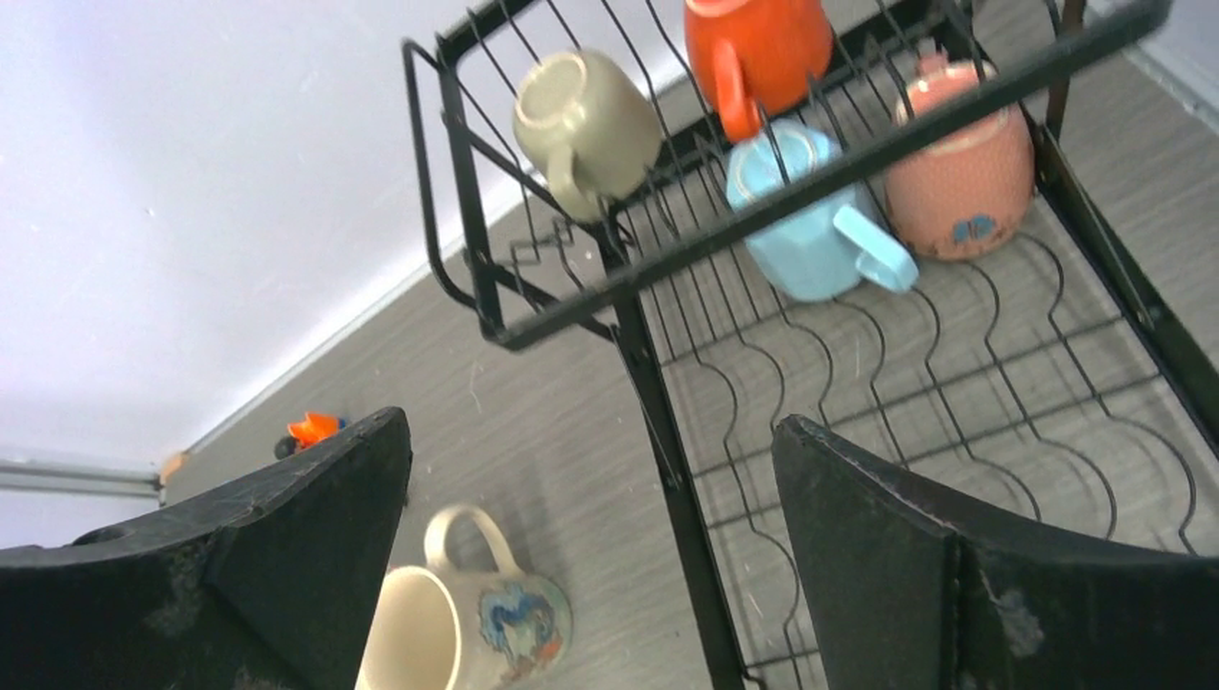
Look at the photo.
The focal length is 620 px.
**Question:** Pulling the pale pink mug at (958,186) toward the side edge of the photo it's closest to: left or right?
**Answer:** right

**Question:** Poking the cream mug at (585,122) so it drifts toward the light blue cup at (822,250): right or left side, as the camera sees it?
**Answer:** left

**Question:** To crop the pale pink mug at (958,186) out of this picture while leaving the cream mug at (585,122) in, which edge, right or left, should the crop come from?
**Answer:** right

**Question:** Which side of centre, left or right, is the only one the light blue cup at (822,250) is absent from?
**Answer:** left

